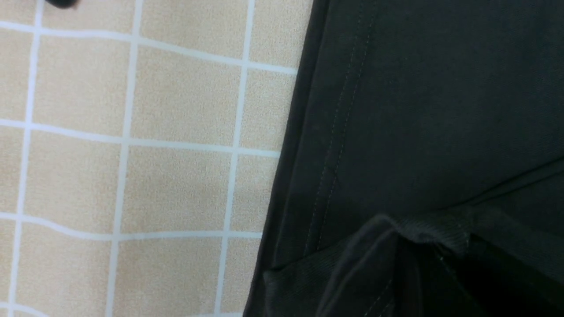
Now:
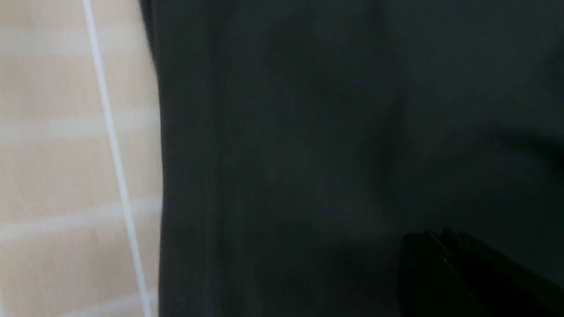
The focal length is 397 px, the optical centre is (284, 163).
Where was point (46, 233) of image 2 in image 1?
[166, 152]
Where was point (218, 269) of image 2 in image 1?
[295, 228]
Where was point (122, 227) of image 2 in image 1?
[227, 167]
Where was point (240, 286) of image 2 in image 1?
[307, 247]
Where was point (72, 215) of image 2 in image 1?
[190, 144]
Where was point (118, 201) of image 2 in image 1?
[229, 144]
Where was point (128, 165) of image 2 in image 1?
[246, 117]
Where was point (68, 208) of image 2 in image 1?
[189, 137]
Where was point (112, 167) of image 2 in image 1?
[233, 113]
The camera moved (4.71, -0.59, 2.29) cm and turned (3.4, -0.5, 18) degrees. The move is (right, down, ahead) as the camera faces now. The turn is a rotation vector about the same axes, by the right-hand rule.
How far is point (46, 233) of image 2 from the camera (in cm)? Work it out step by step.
In image 1: (166, 152)
Lens distortion: small
With the camera's turn undone = (166, 152) rotated by (-3.4, 0.5, -18) degrees = (175, 212)
Shift in x = 175 - 46 = 129 px
Pixels from centre = 175 - 284 = -109 px
Depth = (focal length · move right - pixels from centre · move ahead) / shift = (397 · 4.71 - (-109) · 2.29) / 129 = (1869.87 - (-249.61)) / 129 = 2119.48 / 129 = 16.4 cm
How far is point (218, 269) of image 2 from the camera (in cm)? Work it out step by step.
In image 1: (295, 228)
Lens distortion: small
With the camera's turn undone = (295, 228) rotated by (-3.4, 0.5, -18) degrees = (322, 245)
Shift in x = 322 - 218 = 104 px
Pixels from centre = 322 - 284 = 38 px
Depth = (focal length · move right - pixels from centre · move ahead) / shift = (397 · 4.71 - 38 · 2.29) / 104 = (1869.87 - 87.02) / 104 = 1782.85 / 104 = 17.1 cm
